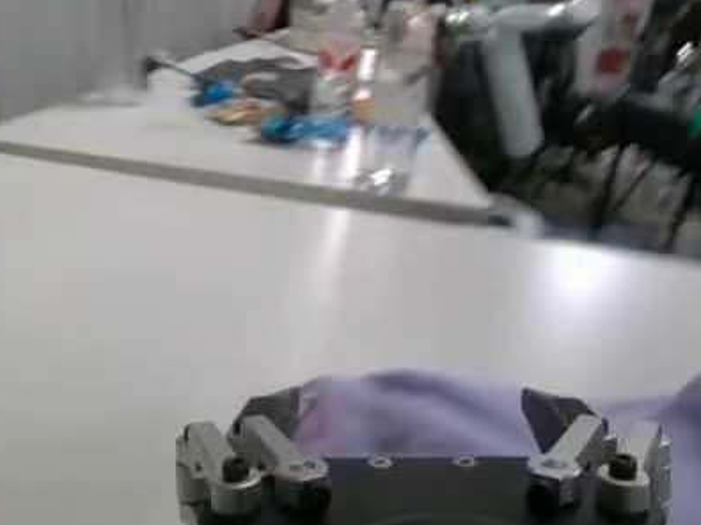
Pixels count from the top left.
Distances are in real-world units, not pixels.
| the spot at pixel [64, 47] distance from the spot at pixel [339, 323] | 236.4 centimetres |
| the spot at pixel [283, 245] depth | 49.6 centimetres |
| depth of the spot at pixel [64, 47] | 229.7 centimetres |
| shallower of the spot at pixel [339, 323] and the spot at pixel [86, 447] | the spot at pixel [86, 447] |
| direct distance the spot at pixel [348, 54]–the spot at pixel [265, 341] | 54.0 centimetres |
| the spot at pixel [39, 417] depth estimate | 27.6 centimetres |
